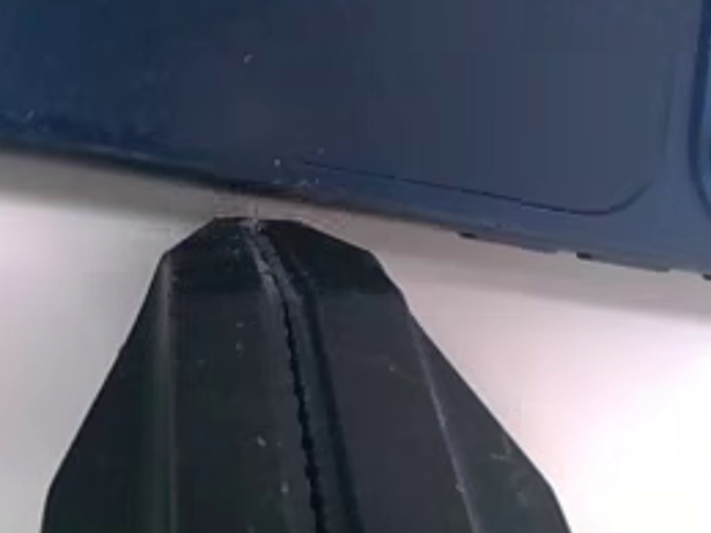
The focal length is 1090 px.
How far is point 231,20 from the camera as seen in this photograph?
9.6cm

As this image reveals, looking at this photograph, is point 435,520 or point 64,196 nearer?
point 435,520

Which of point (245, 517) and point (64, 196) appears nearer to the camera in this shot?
point (245, 517)

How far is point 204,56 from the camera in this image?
9.5 cm

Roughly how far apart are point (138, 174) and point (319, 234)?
0.072 ft

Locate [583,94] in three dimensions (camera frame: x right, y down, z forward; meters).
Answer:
(0.023, -0.018, 0.116)

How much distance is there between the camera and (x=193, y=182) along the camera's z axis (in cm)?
10.0

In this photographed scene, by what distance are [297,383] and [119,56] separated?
0.125 feet

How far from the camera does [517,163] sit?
11.2 cm

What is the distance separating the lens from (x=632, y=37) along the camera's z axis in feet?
0.391

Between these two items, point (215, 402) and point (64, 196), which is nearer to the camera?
point (215, 402)

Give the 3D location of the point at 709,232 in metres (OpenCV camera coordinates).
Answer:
(0.038, -0.004, 0.128)

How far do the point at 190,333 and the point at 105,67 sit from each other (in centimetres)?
3.2

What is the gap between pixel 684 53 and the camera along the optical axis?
122 millimetres

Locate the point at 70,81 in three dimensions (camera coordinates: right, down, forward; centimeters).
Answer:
(-2.5, -1.6, 9.1)

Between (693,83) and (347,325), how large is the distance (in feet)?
0.217

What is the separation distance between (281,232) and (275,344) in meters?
0.017

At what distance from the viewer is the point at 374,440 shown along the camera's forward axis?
66mm

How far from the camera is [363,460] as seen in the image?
0.212 feet

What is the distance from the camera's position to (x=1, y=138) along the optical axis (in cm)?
9.0
